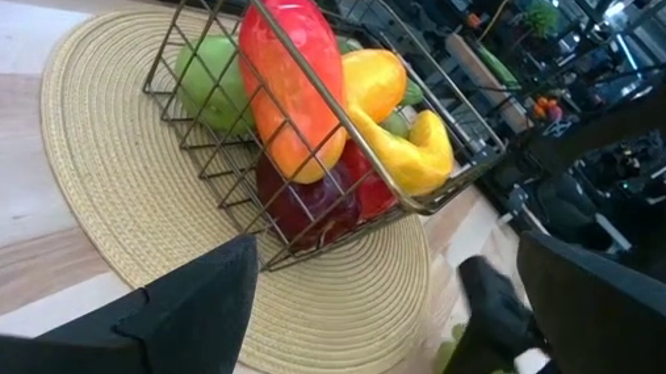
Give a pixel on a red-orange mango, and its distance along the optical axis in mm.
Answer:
(300, 83), 232 mm

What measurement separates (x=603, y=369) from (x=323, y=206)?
20.2cm

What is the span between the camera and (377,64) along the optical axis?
0.308 metres

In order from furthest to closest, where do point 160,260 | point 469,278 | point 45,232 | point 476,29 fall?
point 476,29
point 469,278
point 160,260
point 45,232

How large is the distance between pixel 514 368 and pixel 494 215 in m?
0.466

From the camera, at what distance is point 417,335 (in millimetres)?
351

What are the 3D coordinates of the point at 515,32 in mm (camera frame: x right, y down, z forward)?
(1357, -1151, 3071)

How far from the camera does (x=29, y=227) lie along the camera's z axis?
199mm

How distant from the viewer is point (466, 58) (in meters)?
1.871

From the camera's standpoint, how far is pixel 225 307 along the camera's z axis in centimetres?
8.8

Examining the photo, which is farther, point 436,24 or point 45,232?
point 436,24

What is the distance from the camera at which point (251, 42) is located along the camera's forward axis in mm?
234

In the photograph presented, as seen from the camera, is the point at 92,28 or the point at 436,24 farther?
the point at 436,24

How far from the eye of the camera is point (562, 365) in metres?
0.086

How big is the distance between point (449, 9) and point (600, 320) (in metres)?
3.625

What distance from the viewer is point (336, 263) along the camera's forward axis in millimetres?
333

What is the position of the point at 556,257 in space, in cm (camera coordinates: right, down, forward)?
(4.6, 1.5, 8.6)

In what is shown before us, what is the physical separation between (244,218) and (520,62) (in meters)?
3.268
